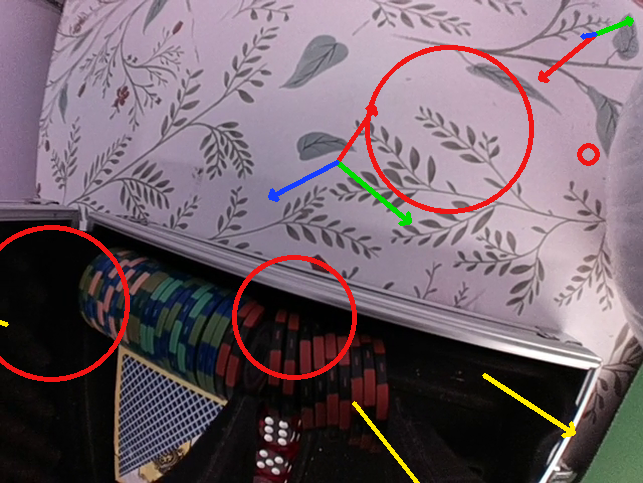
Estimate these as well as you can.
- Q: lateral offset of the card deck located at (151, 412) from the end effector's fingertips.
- Left by 7.6 cm.
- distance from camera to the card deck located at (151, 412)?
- 12.8 cm.
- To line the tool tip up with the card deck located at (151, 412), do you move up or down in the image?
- Down.
